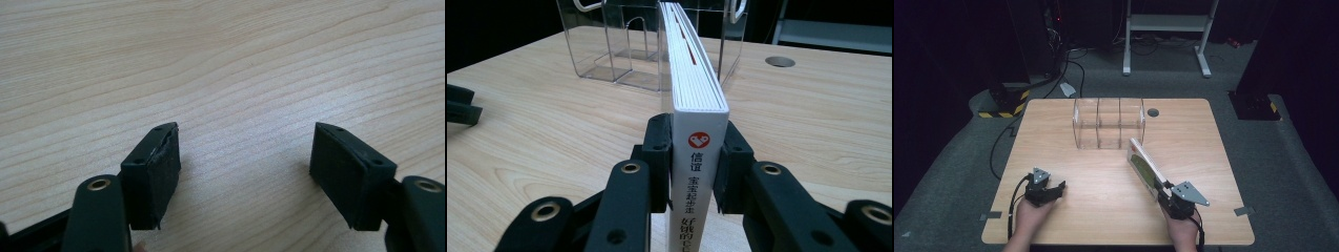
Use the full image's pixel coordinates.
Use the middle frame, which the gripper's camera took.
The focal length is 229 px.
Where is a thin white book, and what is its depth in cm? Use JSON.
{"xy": [690, 79], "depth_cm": 8.4}
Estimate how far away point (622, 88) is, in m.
0.346
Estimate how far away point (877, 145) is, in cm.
22.9
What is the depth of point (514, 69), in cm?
42.3
